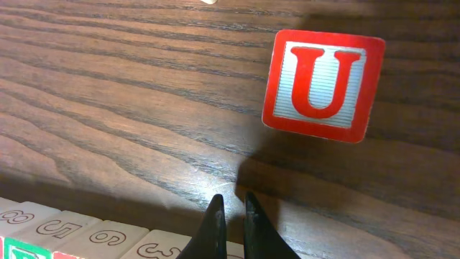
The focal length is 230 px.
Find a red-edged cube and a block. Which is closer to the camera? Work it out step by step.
Red-edged cube: at (326, 65), depth ≈ 6.7 cm
Block: at (104, 243), depth ≈ 10.9 cm
Compare the depths: 6.7 < 10.9
Closer: red-edged cube
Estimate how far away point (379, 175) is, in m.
0.09
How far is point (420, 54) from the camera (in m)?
0.09
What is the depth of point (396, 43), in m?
0.09
